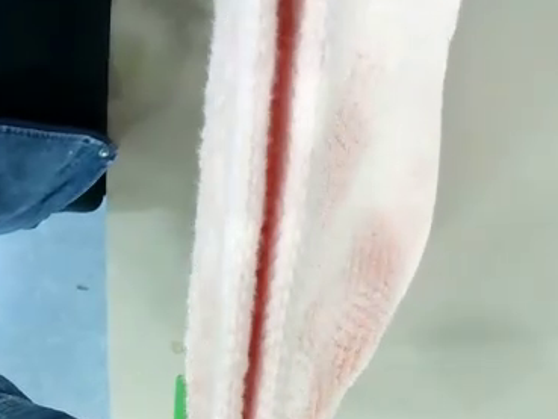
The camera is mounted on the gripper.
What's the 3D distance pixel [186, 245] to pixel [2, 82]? Looks like 267 mm.
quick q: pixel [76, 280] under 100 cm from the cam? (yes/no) no
